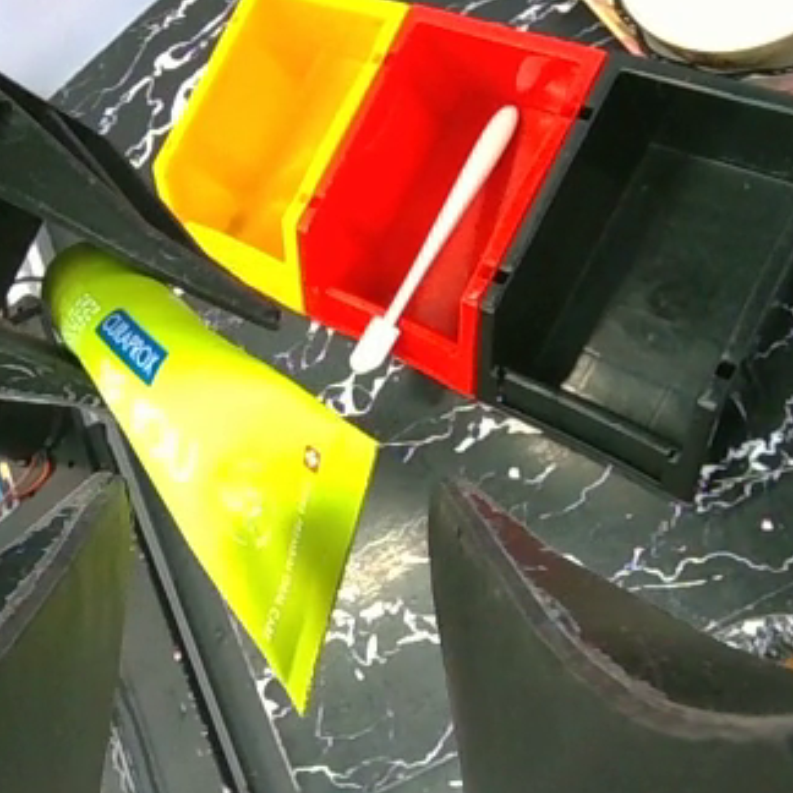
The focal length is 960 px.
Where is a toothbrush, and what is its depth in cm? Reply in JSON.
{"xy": [441, 238], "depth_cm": 53.6}
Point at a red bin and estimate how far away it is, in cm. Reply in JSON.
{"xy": [385, 145], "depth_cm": 55.0}
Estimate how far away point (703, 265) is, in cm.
49.2
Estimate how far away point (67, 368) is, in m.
0.225
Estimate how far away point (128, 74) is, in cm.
75.1
